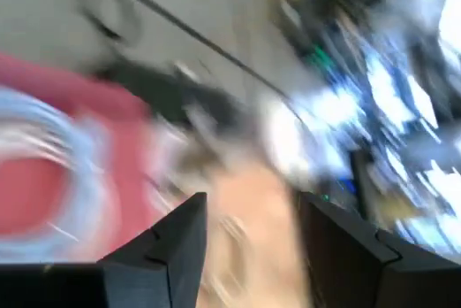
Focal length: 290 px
the coil at pixel (x=20, y=149) L-R distance from jaws (mm; count right as positive): -174
the coil at pixel (x=20, y=149) distance along gripper axis (mm): 115
the bin at pixel (x=132, y=157) approach-axis distance ahead of gripper (mm): 175
gripper lateral delta to the bin at pixel (x=132, y=157) (mm; count right as positive): -106
